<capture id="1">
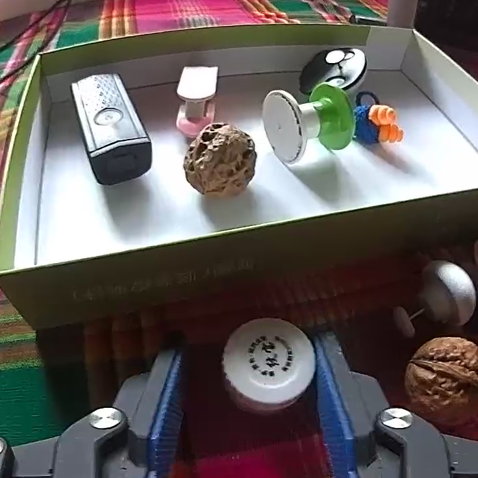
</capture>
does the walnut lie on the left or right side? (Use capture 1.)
right
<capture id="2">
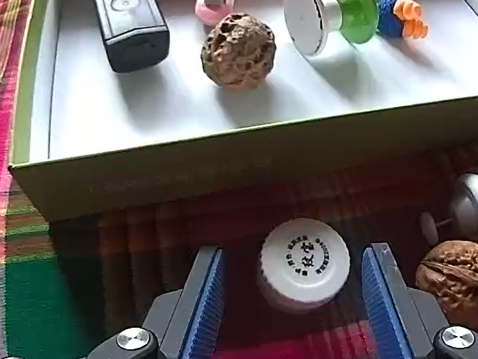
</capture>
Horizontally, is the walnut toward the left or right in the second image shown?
right
